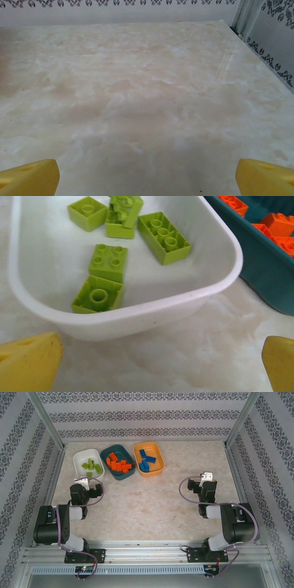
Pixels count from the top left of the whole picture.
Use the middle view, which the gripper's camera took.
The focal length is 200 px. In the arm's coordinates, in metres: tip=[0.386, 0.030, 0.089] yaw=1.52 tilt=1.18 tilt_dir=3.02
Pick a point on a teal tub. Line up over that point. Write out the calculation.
Teal tub: at (277, 285)
Spot straight below the gripper: (145, 382)
Error right in the image ≈ 0.111 m
Error up in the image ≈ 0.075 m
Image right, in the arm's axes = (cos(yaw), sin(yaw)) = (cos(1.52), sin(1.52)) = (0.051, 0.999)
Image up, in the arm's axes = (-sin(yaw), cos(yaw)) = (-0.999, 0.051)
Move = error right × image right + error up × image up = 0.111 × (0.051, 0.999) + 0.075 × (-0.999, 0.051) = (-0.069, 0.115) m
Target = tip + move = (0.386, 0.030) + (-0.069, 0.115) = (0.317, 0.145) m
Distance to move = √((-0.069)² + 0.115²) = 0.134 m
Lined up before moving (within 0.02 m)? 0.134 ≥ 0.02, so no
